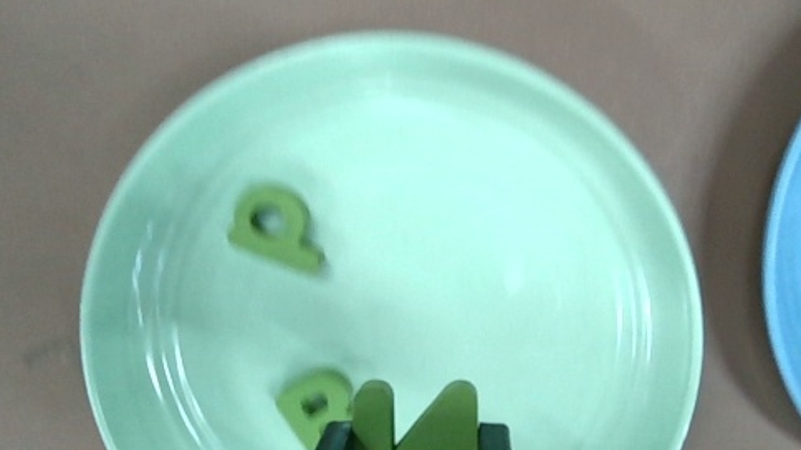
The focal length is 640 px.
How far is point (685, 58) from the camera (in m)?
0.214
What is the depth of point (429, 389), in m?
0.229
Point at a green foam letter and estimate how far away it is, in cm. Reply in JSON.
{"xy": [444, 432], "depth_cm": 14.6}
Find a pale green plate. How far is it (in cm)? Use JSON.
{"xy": [500, 239], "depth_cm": 21.9}
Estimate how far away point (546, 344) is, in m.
0.226
